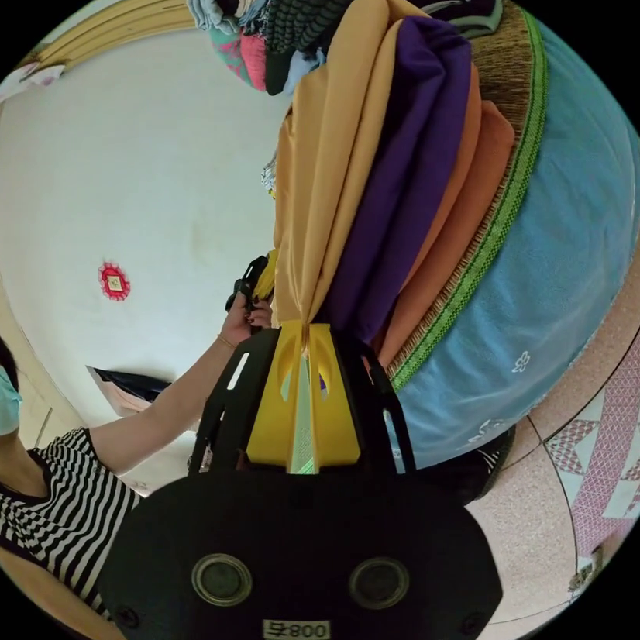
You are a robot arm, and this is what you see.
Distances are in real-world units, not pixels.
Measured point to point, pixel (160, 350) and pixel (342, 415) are 1662 millimeters apart.
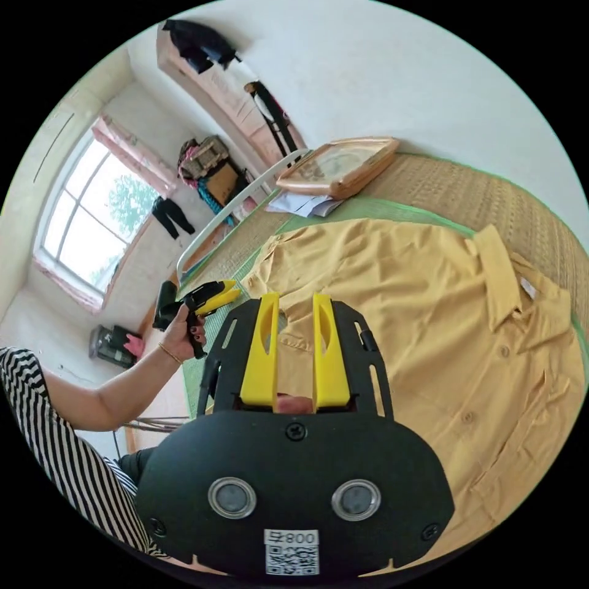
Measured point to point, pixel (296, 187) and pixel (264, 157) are 1459 millimeters apart.
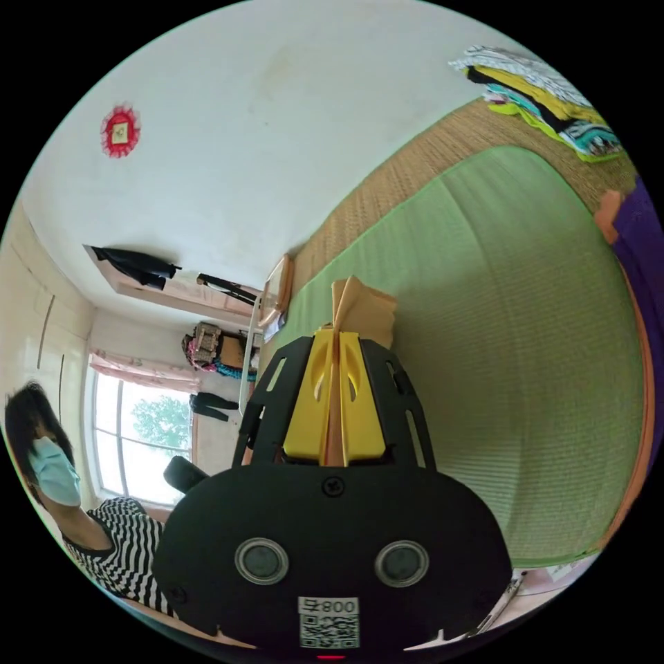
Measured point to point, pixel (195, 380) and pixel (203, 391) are 235 millimeters apart.
